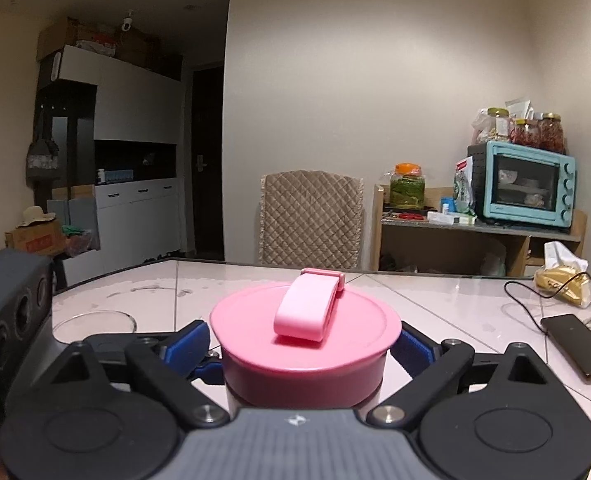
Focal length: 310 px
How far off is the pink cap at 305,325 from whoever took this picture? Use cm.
11.9 cm
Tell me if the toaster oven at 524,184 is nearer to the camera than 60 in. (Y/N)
Y
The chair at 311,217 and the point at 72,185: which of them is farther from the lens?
The point at 72,185
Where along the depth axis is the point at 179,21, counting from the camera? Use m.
1.974 m
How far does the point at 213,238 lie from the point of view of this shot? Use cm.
315.8 cm
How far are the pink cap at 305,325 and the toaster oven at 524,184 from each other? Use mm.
1209 mm
